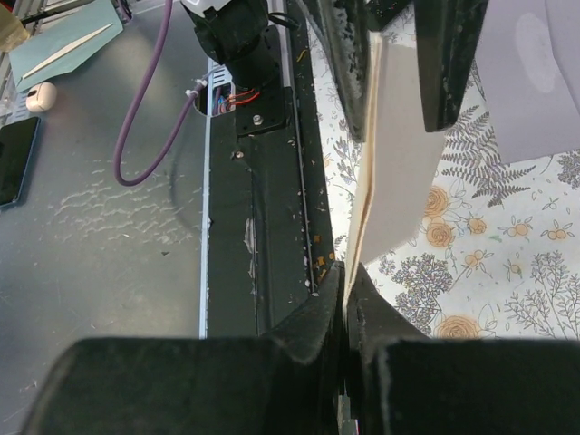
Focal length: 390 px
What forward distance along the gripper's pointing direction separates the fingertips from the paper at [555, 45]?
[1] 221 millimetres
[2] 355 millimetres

2

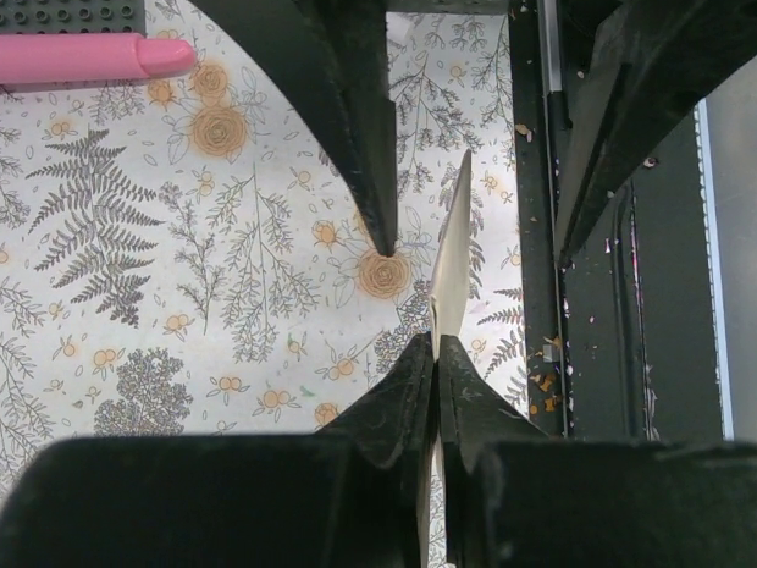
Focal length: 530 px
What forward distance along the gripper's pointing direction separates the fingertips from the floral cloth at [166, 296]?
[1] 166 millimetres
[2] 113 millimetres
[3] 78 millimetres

1

